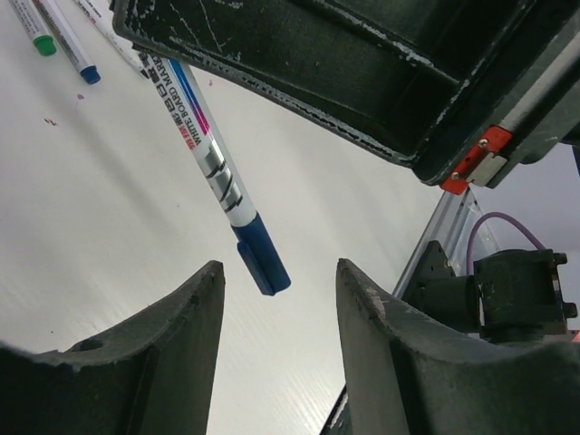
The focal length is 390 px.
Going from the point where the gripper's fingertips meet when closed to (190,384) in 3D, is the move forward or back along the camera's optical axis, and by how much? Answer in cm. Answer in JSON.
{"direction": "back", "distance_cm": 5.7}

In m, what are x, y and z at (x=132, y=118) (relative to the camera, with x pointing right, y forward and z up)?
(-0.105, 0.259, 0.066)

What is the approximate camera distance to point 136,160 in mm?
254

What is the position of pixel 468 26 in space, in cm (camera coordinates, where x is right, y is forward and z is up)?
(4.3, 9.4, 4.6)

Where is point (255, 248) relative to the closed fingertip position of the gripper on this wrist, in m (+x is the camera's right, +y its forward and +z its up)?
(-0.008, -0.010, 0.008)

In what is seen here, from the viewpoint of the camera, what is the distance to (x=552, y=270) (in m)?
0.353

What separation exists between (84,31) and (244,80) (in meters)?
0.214

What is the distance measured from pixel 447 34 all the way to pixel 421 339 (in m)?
0.074

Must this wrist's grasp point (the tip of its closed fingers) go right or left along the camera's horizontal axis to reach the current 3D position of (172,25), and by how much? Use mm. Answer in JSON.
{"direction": "left", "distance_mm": 22}

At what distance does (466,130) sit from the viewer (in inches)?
3.71

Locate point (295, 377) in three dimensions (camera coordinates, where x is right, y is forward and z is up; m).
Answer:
(0.004, 0.306, -0.125)

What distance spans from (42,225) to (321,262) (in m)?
0.226

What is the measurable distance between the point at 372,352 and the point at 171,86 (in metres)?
0.084

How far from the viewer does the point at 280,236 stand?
13.06 inches

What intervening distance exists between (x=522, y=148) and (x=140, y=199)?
0.217m

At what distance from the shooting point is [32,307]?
0.194 metres

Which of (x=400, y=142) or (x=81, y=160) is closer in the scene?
(x=400, y=142)

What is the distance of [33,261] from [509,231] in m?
0.717

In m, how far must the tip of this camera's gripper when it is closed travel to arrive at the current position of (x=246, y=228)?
0.023

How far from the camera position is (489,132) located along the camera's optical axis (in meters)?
0.093

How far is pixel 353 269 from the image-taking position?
0.421 feet

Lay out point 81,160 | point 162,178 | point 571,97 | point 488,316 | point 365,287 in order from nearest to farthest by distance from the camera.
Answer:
point 571,97 → point 365,287 → point 81,160 → point 162,178 → point 488,316

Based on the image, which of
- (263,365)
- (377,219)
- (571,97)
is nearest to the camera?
(571,97)

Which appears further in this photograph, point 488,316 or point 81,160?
point 488,316

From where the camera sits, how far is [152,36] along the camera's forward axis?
8.8 centimetres

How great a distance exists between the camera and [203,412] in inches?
4.21

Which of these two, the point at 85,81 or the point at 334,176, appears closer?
the point at 85,81
